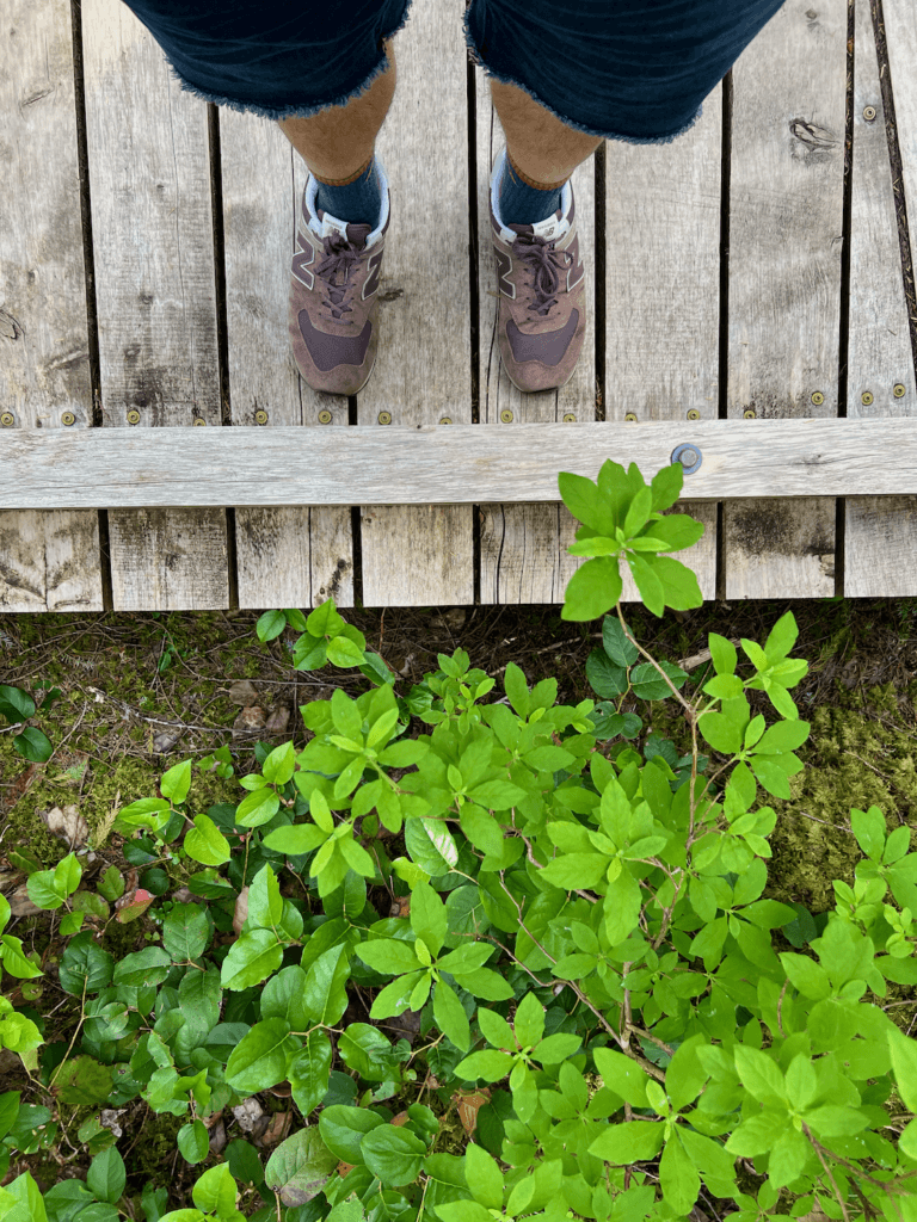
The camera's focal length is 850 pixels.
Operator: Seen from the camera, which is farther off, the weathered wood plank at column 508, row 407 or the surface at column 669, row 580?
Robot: Farther: the weathered wood plank at column 508, row 407
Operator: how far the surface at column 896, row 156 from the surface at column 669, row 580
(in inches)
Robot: My estimate is 30.8 inches.
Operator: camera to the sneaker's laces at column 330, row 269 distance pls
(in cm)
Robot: I'd say 97.3 centimeters.
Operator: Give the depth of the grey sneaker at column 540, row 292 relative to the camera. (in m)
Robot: Roughly 0.983 meters from the viewpoint.
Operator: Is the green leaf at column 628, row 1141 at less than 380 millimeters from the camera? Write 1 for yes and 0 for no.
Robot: 0
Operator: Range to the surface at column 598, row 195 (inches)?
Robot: About 41.1 inches from the camera.
